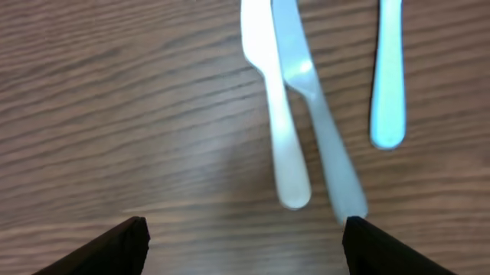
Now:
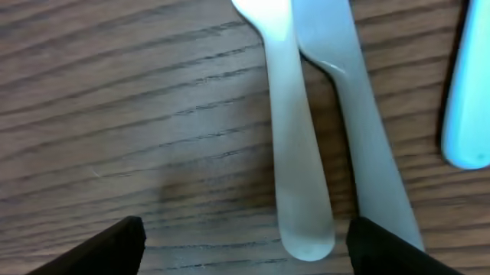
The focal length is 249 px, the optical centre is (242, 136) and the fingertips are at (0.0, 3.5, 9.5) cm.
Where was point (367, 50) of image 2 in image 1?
[323, 81]
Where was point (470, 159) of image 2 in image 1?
[385, 142]
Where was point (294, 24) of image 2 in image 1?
[280, 65]
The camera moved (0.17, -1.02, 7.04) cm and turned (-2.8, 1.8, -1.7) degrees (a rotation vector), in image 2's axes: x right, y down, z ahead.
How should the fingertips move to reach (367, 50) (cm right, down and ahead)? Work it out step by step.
Same point in image 1: (323, 81)
Lens distortion: small
With the camera's turn undone = (323, 81) rotated by (2.8, -1.8, 1.7) degrees = (317, 71)
Disparity in x = 317 − 367 = -50 px
Pixels from centre = 317 − 242 = 75 px
Depth = (focal length × move right − pixels from centre × move ahead) / disparity = (249 × 0.17 − 75 × 7.04) / (-50) = (42.33 − 528) / (-50) = -485.67 / (-50) = 9.7 cm
Right of the camera = (x − centre x) × depth / focal length = (367 − 242) × 9.7 / 249 = 4.9 cm
Down from the camera = (y − centre y) × depth / focal length = (50 − 136) × 9.7 / 249 = -3.4 cm
From the fingertips = (right, down, depth) − fingertips = (4.9, -3.4, 9.7) − (0.0, 3.5, 9.5) = (4.9, -6.9, 0.2) cm
Between the fingers? no
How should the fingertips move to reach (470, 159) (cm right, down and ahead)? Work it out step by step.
Same point in image 1: (385, 142)
Lens distortion: small
With the camera's turn undone = (385, 142) rotated by (2.8, -1.8, 1.7) degrees = (375, 134)
Disparity in x = 375 − 470 = -95 px
Pixels from centre = 375 − 242 = 133 px
Depth = (focal length × move right − pixels from centre × move ahead) / disparity = (249 × 0.17 − 133 × 7.04) / (-95) = (42.33 − 936.32) / (-95) = -893.99 / (-95) = 9.4 cm
Right of the camera = (x − centre x) × depth / focal length = (470 − 242) × 9.4 / 249 = 8.6 cm
Down from the camera = (y − centre y) × depth / focal length = (159 − 136) × 9.4 / 249 = 0.9 cm
From the fingertips = (right, down, depth) − fingertips = (8.6, 0.9, 9.4) − (0.0, 3.5, 9.5) = (8.6, -2.6, -0.1) cm
Between the fingers? no
